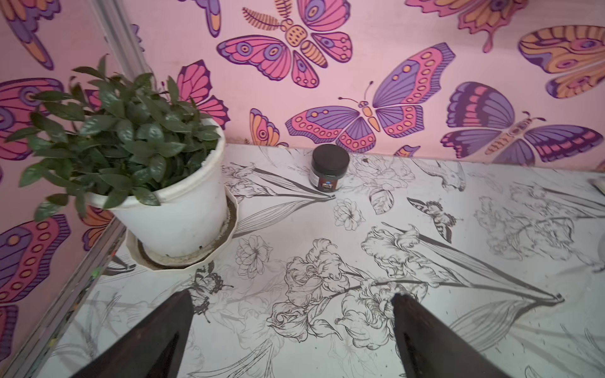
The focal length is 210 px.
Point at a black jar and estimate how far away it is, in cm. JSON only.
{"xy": [331, 156], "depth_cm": 37.9}
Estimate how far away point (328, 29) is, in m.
0.367
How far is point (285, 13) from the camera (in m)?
0.356
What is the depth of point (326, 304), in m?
0.275
